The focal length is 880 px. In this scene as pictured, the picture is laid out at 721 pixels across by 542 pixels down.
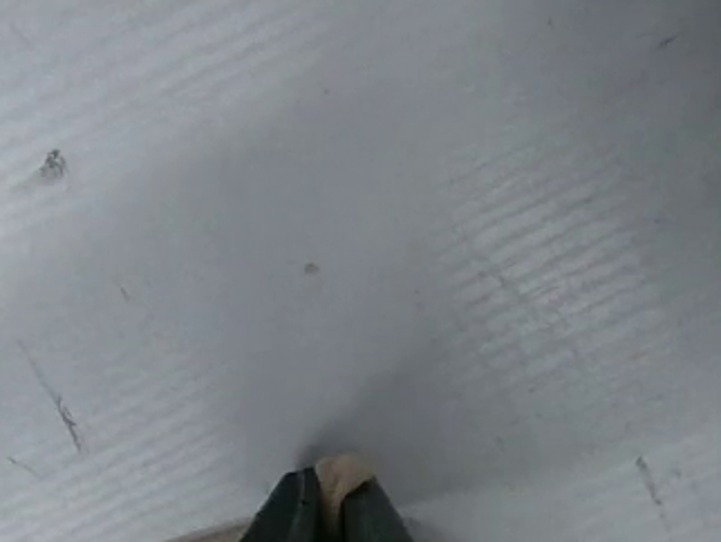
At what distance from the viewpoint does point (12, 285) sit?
135mm

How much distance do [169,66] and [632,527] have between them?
10.7 cm

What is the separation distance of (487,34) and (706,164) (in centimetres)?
3.8

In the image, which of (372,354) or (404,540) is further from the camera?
(372,354)

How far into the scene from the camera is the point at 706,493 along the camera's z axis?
149 millimetres

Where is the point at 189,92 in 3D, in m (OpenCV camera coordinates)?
(-0.024, -0.025, 0.127)

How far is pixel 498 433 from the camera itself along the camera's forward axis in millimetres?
144

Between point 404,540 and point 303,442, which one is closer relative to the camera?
point 404,540

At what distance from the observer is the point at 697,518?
5.92 inches

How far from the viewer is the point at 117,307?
0.448 ft

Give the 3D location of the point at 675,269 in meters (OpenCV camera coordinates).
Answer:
(0.048, 0.000, 0.137)

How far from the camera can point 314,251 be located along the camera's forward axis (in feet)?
0.441

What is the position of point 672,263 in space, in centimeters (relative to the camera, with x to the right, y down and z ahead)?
(4.7, -0.1, 13.6)

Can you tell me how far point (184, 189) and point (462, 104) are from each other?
0.137ft

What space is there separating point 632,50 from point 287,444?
0.079m

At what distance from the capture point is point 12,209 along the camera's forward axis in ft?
0.432

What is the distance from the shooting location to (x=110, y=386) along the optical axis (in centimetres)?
14.1

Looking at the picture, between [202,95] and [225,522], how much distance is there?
0.234 ft

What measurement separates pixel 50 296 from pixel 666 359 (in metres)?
0.098

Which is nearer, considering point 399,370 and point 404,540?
point 404,540

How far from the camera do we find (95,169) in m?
0.130
